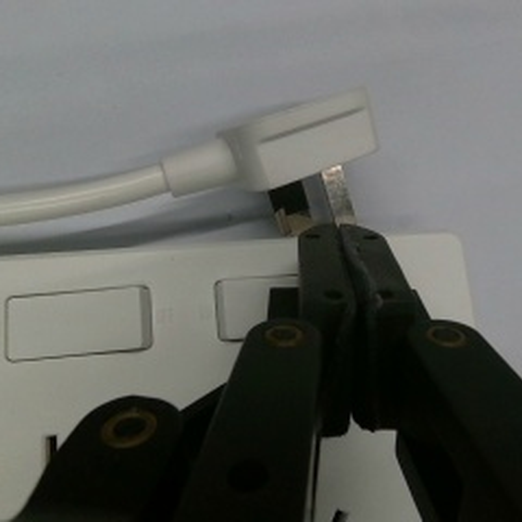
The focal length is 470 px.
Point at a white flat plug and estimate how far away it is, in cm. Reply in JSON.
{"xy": [305, 148], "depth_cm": 11.0}
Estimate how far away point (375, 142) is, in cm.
11.6
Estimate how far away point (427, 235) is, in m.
0.120
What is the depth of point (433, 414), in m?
0.065
